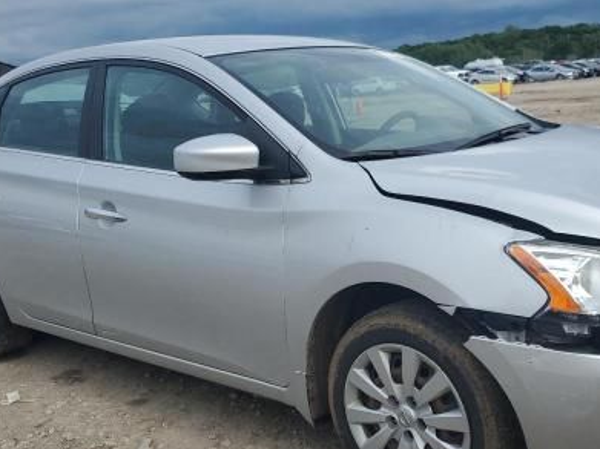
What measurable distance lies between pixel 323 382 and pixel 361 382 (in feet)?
1.01

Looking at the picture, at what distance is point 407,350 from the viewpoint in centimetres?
293

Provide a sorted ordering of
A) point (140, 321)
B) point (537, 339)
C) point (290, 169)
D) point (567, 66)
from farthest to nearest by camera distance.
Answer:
1. point (567, 66)
2. point (140, 321)
3. point (290, 169)
4. point (537, 339)

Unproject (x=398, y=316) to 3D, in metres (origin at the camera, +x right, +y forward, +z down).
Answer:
(0.33, 2.95, 0.31)

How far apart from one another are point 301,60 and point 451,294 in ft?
5.45

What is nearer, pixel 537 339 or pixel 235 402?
pixel 537 339

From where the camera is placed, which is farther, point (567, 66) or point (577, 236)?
point (567, 66)

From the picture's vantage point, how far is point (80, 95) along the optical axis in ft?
14.3

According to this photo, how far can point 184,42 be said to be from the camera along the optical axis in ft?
13.8

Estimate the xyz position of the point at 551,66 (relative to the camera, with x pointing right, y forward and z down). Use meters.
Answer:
(19.21, 66.50, -12.09)

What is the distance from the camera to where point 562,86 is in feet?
163

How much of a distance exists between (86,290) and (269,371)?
115cm

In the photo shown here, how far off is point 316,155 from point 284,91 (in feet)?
1.64

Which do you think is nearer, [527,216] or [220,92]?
[527,216]

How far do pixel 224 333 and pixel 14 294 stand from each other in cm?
163

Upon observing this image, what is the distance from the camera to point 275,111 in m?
3.50

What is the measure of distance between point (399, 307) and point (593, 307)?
0.68 meters

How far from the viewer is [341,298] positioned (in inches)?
125

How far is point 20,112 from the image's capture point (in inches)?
190

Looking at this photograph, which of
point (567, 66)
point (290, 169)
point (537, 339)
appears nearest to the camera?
point (537, 339)

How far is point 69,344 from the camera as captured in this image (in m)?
5.41

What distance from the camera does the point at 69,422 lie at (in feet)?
13.9

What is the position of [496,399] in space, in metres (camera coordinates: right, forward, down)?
(0.62, 2.74, 0.56)
